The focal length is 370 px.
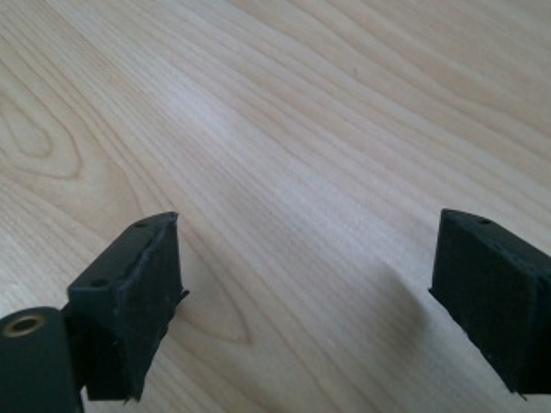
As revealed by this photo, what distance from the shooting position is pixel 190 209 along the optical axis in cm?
11.9

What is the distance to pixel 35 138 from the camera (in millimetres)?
127

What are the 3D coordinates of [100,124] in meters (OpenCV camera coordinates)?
(-0.061, -0.029, 0.131)

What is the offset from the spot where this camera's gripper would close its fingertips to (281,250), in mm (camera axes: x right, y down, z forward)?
(-7, 5, 3)

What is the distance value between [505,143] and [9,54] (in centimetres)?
19.1

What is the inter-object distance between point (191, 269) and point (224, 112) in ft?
0.194

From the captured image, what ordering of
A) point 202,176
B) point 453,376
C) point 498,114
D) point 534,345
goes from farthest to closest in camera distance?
point 498,114 > point 202,176 > point 453,376 > point 534,345

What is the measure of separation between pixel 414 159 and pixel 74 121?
4.75 inches

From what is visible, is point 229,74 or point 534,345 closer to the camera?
point 534,345

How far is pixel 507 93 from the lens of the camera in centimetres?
15.0

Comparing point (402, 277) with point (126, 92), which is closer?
point (402, 277)

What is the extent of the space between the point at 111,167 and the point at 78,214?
0.73 inches

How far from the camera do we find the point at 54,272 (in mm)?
108

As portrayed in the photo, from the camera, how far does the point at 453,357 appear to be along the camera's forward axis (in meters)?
0.105

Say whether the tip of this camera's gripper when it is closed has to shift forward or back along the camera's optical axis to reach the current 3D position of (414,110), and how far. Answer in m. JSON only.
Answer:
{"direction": "forward", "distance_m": 0.031}

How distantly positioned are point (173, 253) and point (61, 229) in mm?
50

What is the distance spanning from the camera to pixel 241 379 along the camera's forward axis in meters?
0.099

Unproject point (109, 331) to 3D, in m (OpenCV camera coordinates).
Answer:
(-0.028, 0.021, 0.062)

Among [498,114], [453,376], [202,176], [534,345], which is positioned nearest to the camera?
[534,345]

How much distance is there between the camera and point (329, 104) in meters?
0.142

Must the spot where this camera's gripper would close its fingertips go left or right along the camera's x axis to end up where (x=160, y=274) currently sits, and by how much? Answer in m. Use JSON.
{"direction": "left", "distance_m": 0.033}

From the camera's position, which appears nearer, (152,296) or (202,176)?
(152,296)

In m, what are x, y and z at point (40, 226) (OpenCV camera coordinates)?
(-0.072, 0.006, 0.113)

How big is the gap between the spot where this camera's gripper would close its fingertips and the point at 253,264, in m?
0.018

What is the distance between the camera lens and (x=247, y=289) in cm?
10.9

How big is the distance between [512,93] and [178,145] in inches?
5.25

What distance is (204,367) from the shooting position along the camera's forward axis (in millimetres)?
100
